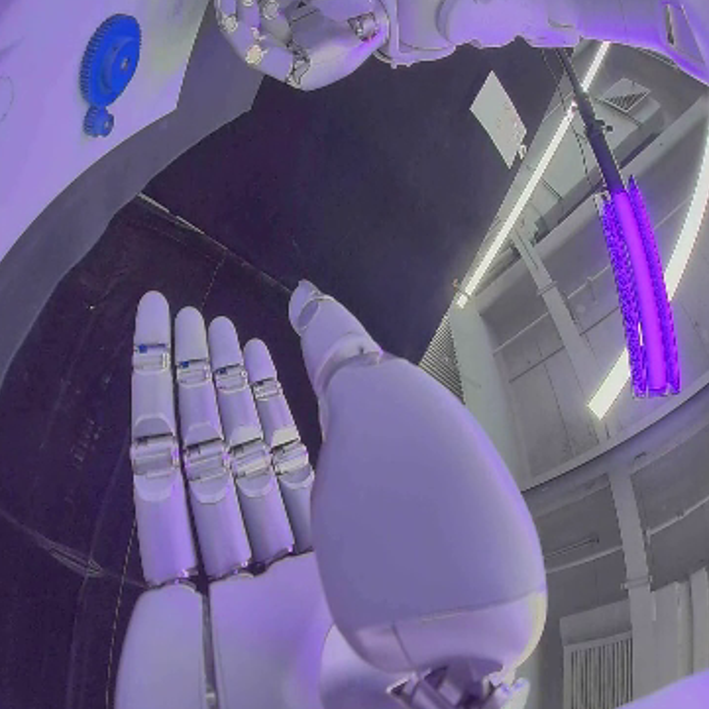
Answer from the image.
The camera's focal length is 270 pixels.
Could you figure out which of the surface at x=442, y=185 and the surface at x=523, y=427 is farther away?
surface at x=523, y=427
Give the 3D distance separating the surface at x=442, y=185 and the surface at x=387, y=209. Report lengths in centimetres.
25.1
I want to know how far the surface at x=562, y=185 is from the camera. Report lengths in centimetres.
249.3
Based on this photo, what's the distance between the surface at x=381, y=268 and the surface at x=336, y=185 (centimetres)?
29.5
Find the difference in distance from the camera, the surface at x=381, y=268 versus the surface at x=336, y=185. Report lengths in centimetres.
16.7
Guess how far the surface at x=387, y=209 is from the lens. Report lengths in centimetres.
90.3
